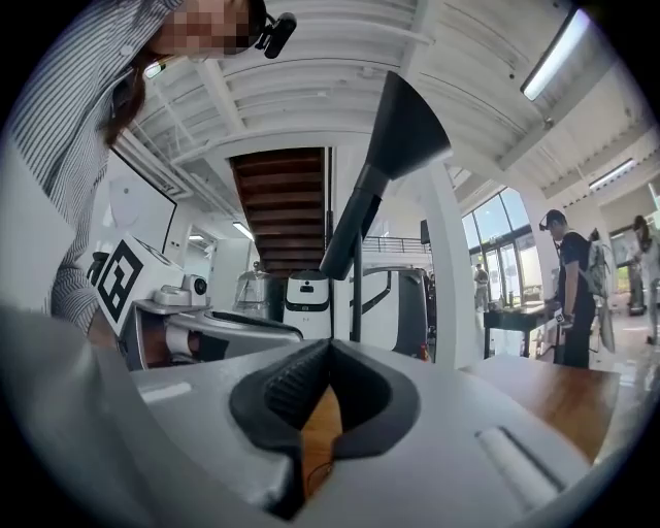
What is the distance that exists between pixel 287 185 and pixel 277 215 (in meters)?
0.497

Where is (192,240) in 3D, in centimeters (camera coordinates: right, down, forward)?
(-394.8, -62.3, 352.2)

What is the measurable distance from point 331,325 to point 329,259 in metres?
1.910

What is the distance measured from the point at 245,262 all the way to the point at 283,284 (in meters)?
1.480

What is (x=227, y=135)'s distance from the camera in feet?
4.056

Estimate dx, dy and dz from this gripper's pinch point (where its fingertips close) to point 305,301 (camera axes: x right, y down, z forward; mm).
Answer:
(-304, 412, 1709)

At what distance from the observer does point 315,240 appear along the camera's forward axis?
2666mm

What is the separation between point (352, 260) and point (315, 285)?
172.5 cm

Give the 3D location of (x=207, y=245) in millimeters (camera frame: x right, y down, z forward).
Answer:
(-3656, -497, 3876)

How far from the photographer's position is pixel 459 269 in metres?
0.987

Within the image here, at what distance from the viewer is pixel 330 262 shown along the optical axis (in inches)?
8.48

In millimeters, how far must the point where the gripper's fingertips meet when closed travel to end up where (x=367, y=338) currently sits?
1452

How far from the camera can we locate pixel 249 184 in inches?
73.07

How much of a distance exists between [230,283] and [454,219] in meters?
3.884

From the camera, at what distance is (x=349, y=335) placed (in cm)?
112.8

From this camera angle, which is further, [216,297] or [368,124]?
[216,297]

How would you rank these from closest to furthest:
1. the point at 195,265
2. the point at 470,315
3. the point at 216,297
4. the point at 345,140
the point at 470,315, the point at 345,140, the point at 216,297, the point at 195,265

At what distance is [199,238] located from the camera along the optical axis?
11.648 feet

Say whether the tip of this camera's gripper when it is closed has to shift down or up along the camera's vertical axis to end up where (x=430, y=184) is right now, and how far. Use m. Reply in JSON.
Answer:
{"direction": "up", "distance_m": 0.777}

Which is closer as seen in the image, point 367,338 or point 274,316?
point 367,338

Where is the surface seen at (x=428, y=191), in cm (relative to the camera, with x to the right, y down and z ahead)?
(90.7, -67.1, 124.9)

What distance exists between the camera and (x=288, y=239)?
8.656ft

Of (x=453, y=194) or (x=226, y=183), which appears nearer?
(x=453, y=194)

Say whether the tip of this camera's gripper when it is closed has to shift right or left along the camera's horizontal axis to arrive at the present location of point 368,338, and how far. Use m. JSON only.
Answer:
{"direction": "right", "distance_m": 0.352}

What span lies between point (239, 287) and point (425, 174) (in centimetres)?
254.1

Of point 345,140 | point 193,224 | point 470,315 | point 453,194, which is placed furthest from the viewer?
point 193,224

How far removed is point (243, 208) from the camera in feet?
6.763
